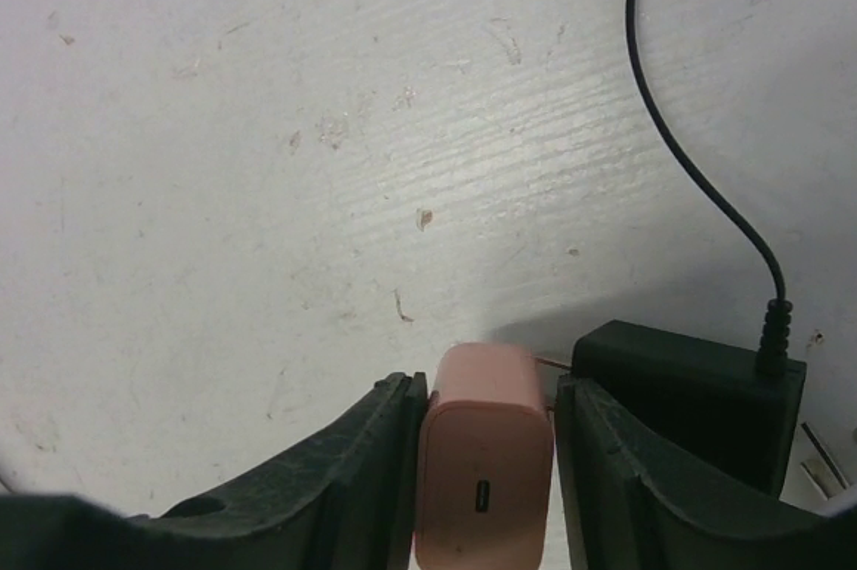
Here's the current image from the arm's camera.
Input: Where would you grab the black adapter, its left or right side, to pull it in toward the middle of the image?
1. left
2. right
Output: 1.
Input: Mirror this picture across its horizontal midline: is the black adapter now right or left of centre?
1. right
2. left
Output: 1.
